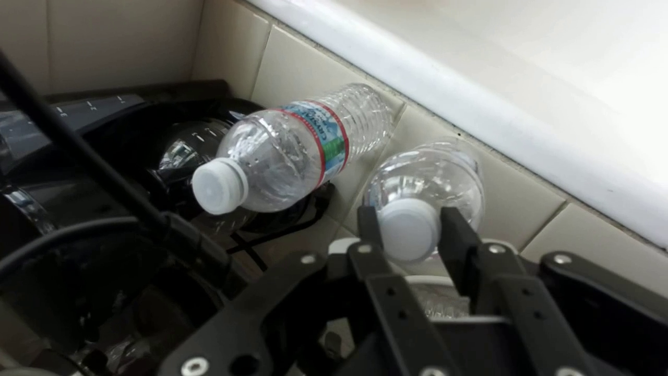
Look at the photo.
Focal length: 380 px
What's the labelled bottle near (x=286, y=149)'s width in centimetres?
5.7
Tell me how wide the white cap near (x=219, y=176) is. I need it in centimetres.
3.1
